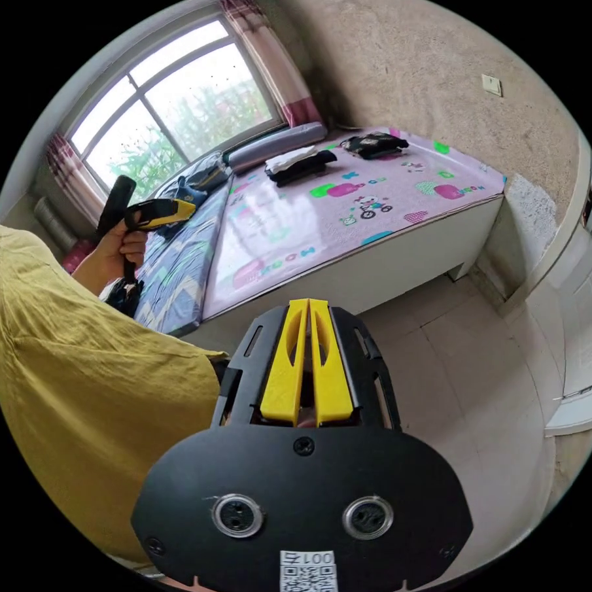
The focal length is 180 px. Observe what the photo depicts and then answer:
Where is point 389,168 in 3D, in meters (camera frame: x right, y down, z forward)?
(0.423, -0.592, 0.664)

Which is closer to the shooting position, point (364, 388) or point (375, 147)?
point (364, 388)

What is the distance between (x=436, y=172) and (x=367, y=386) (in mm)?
955

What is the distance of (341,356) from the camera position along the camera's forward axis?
0.255ft

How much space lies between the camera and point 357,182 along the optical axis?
66.7cm

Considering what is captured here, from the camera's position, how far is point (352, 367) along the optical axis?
2.84 inches

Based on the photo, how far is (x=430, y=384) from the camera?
0.659 m

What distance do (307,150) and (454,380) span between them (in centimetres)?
137.7

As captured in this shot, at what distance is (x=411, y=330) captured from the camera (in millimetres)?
831

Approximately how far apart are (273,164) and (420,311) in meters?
1.130

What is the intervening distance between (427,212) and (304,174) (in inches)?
26.20

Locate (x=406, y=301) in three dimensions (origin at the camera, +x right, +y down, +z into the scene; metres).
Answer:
(0.619, 0.026, 0.921)

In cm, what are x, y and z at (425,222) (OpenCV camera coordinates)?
(37.5, -21.7, 43.3)

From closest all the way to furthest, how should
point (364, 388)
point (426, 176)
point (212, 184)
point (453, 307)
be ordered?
point (364, 388) < point (426, 176) < point (453, 307) < point (212, 184)

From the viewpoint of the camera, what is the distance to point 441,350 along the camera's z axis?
715mm

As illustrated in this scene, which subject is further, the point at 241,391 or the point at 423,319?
the point at 423,319

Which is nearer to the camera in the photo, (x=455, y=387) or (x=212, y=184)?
(x=455, y=387)

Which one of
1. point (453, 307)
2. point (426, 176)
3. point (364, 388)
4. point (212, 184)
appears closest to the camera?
point (364, 388)

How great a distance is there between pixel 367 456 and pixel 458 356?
103.1 cm

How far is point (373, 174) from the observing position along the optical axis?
67.0 centimetres

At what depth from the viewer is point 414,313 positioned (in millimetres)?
869

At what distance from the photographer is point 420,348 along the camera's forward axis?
76.4cm

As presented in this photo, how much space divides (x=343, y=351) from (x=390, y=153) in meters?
1.162
